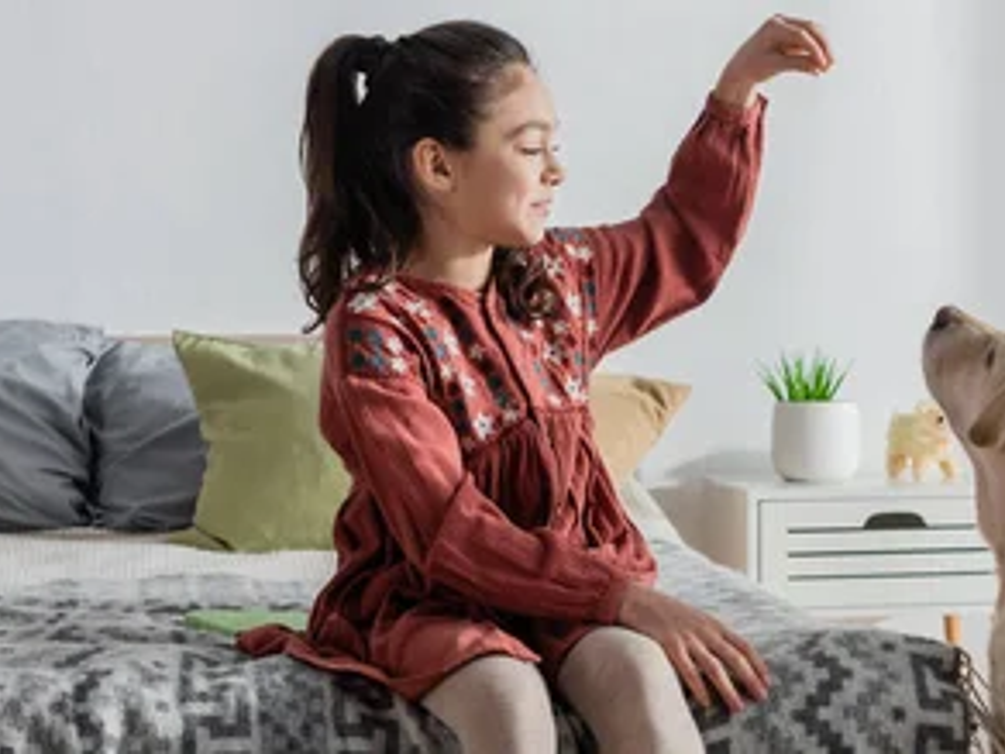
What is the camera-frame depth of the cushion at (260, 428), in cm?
293.0
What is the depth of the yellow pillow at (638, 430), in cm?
328.5
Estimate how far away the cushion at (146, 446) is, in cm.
310.7
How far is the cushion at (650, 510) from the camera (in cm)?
314.1
